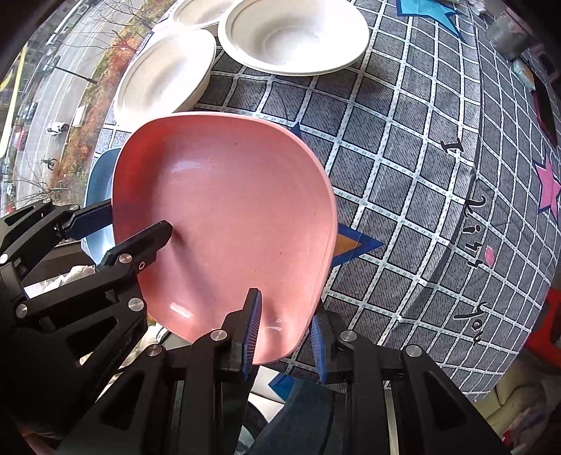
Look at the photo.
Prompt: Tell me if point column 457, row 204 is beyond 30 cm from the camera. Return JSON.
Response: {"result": false}

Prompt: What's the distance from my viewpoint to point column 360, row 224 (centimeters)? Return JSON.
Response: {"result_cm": 19.5}

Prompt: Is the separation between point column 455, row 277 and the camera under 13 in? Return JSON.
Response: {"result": true}

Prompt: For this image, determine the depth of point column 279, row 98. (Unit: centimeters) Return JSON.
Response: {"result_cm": 18.6}

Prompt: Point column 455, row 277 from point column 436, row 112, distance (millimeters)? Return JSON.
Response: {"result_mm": 190}

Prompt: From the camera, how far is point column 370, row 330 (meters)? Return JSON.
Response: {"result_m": 0.209}

